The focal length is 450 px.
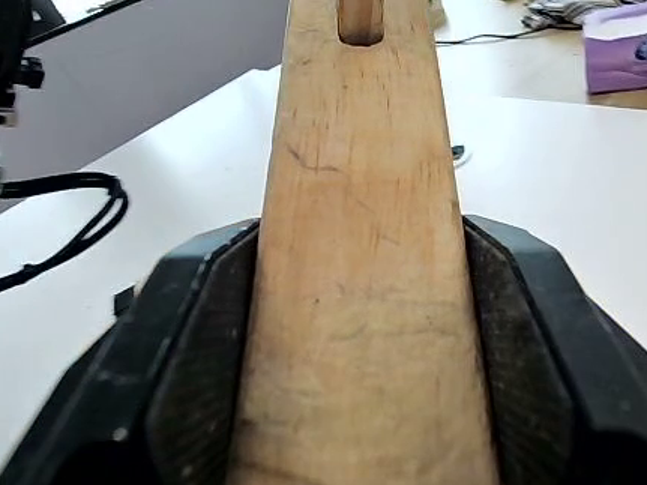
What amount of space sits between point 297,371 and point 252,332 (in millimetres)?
11

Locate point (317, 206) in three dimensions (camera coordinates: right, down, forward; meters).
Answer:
(-0.001, -0.008, 0.094)

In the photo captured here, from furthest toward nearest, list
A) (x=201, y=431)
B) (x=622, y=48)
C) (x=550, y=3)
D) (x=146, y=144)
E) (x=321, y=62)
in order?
(x=146, y=144) → (x=550, y=3) → (x=622, y=48) → (x=321, y=62) → (x=201, y=431)

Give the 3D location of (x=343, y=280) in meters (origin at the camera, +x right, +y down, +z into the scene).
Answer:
(0.004, 0.007, 0.085)

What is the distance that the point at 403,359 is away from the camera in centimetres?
7.7

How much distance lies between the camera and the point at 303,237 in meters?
0.090

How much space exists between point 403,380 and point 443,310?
0.014 m

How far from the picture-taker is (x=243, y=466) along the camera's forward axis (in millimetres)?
73

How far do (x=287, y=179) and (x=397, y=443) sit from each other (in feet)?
0.181

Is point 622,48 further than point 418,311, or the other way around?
point 622,48

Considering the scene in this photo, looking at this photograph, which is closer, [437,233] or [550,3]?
[437,233]

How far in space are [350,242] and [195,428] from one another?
41 millimetres

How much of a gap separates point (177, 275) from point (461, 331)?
0.047 m

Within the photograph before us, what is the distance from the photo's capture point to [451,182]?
0.093 metres

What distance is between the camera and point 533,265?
67 mm

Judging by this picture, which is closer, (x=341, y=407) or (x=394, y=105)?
(x=341, y=407)

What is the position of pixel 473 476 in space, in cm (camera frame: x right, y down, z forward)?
(2.2, 3.4, 6.8)

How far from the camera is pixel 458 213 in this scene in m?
0.090

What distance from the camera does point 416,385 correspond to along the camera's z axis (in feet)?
0.246

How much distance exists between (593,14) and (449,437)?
0.589 meters

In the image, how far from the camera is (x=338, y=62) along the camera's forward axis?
0.370 ft

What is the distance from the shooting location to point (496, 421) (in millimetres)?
72

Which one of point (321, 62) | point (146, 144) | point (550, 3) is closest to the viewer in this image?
point (321, 62)
